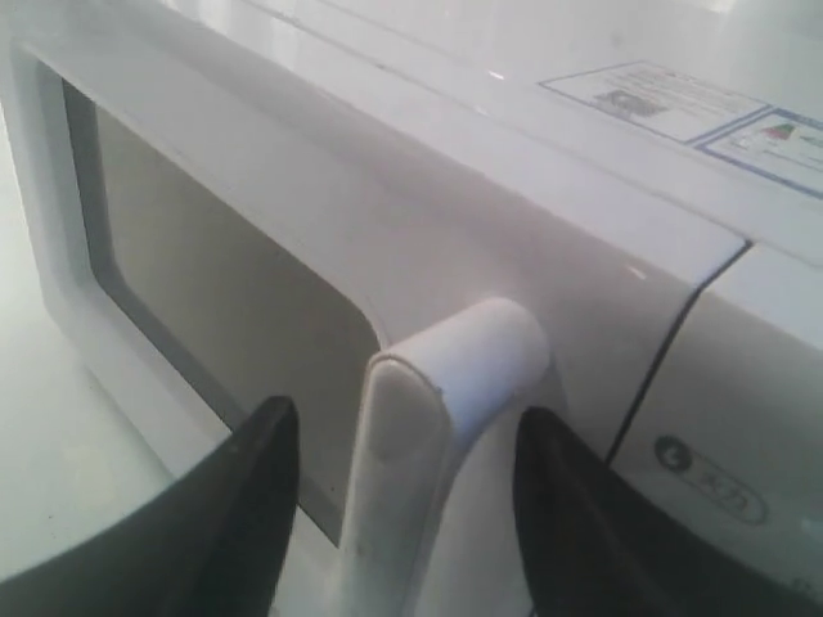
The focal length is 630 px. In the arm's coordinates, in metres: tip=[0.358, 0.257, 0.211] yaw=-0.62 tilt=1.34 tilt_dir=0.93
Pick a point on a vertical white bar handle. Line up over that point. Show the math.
Vertical white bar handle: pixel (437, 438)
Where the gripper would land: (407, 451)
Gap right in the image ≈ 0.002 m
Gap up in the image ≈ -0.013 m, ignoring height (the point only appears above the landing spot because of the viewpoint)
Image right, in the arm's axes = (cos(yaw), sin(yaw)) = (cos(-0.62), sin(-0.62)) = (0.814, -0.581)
Image up, in the arm's axes = (-sin(yaw), cos(yaw)) = (0.581, 0.814)
Move = gap right * image right + gap up * image up = 0.002 * (0.814, -0.581) + (-0.013) * (0.581, 0.814) = (-0.006, -0.012) m
Goal = tip + move = (0.358, 0.257) + (-0.006, -0.012) = (0.352, 0.245) m
Length of the move = sqrt((-0.006)^2 + (-0.012)^2) = 0.013 m
Lined up before moving (within 0.02 m)? 0.013 < 0.02, so yes
